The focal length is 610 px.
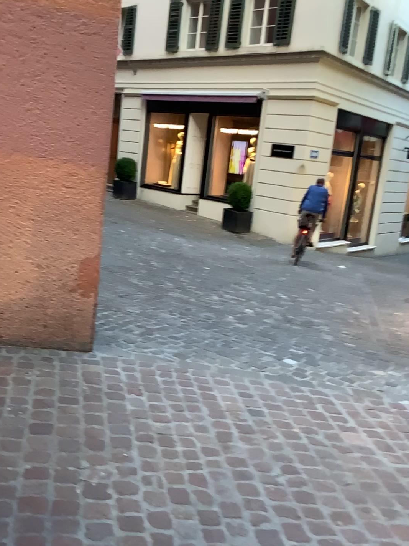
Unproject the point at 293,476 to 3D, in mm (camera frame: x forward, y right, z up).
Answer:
(2529, 362, -830)

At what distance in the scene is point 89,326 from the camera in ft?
11.8

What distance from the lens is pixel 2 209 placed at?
3238 mm

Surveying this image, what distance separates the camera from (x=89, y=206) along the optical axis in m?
3.36

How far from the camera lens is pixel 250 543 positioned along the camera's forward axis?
80.9 inches

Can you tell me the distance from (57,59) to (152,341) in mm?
1807

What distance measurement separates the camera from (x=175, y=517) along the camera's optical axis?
2.12 m

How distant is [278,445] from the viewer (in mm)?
2787

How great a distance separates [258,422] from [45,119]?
6.25ft

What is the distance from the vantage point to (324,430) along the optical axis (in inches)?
119

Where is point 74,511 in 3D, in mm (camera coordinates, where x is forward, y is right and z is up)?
(2040, -429, -785)

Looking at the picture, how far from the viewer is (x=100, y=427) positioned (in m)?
2.63

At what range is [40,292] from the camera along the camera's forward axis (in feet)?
11.2

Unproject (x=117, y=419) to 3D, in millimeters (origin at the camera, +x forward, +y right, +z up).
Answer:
(2746, -387, -651)
